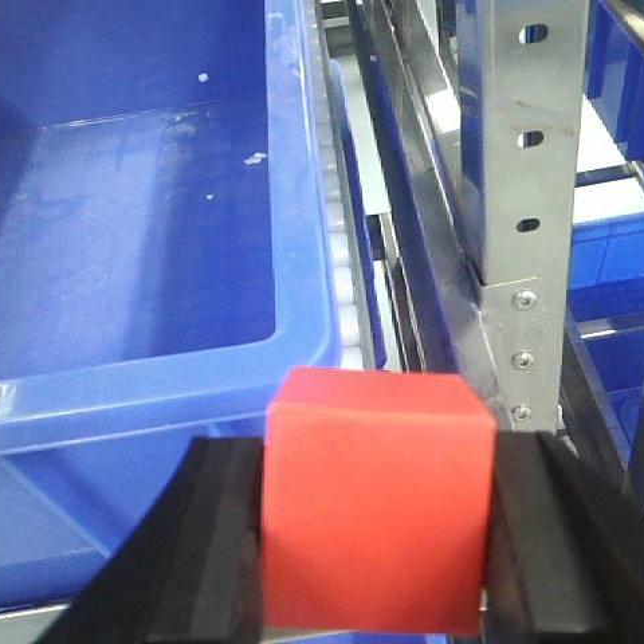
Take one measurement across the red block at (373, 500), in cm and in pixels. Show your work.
Real size ≈ 3.3 cm
Edges: (262, 496), (490, 505)
Apparent size = √((490 − 262)² + (505 − 496)²) = 228 px
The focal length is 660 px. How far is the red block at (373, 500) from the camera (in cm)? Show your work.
Distance from the camera = focal length × real size / apparent size = 660 × 3.3 / 228 = 9.6 cm
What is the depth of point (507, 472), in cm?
10.0
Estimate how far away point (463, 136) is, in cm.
35.5
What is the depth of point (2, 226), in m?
0.524
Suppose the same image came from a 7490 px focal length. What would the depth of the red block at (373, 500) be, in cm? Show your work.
Distance from the camera = focal length × real size / apparent size = 7490 × 3.3 / 228 = 108.4 cm
